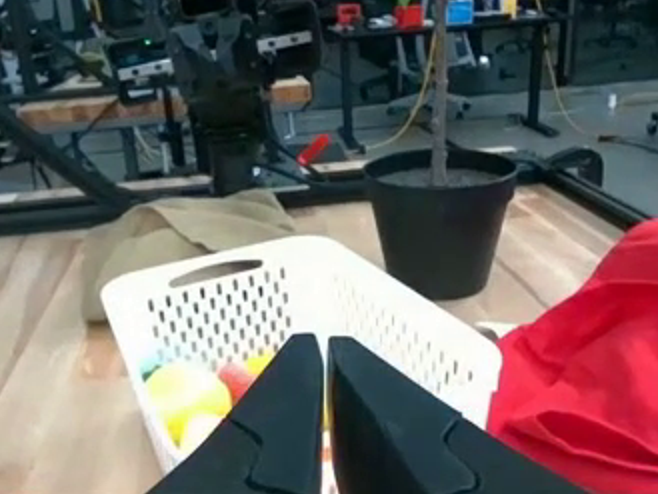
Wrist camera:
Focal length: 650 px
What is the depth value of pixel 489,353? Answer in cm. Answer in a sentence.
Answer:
The z-distance from the camera to pixel 489,353 is 29.3 centimeters.
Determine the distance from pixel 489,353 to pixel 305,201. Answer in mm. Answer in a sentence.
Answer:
The real-world distance between pixel 489,353 and pixel 305,201 is approximately 504 millimeters.
